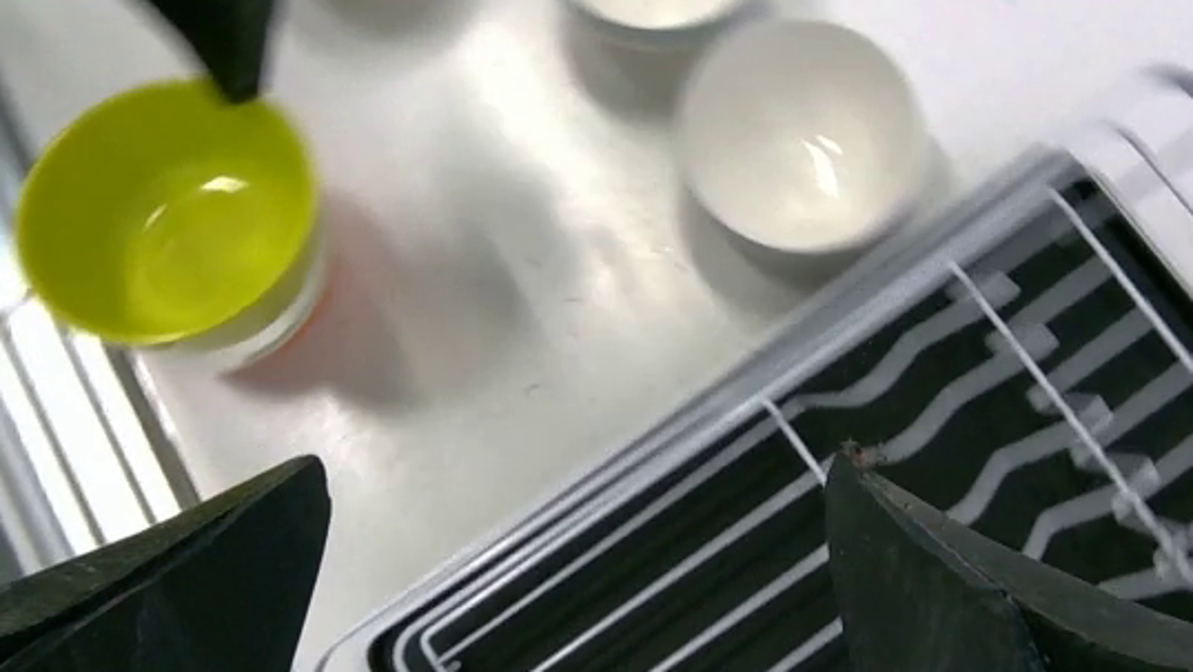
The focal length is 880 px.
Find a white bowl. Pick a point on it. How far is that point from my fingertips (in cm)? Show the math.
Where the fingertips would meet: at (571, 481), depth ≈ 14.9 cm
White bowl: at (803, 143), depth ≈ 45.3 cm
Ahead = object depth - fingertip depth = 45.3 - 14.9 = 30.4 cm
Right of the fingertips ≈ 11.0 cm
Down from the fingertips ≈ -13.8 cm
Total distance = sqrt(ahead^2 + right^2 + down^2) = sqrt(30.4^2 + 11.0^2 + (-13.8)^2) = 35.2 cm
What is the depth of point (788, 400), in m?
0.401
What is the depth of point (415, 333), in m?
0.471
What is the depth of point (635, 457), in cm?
41.1
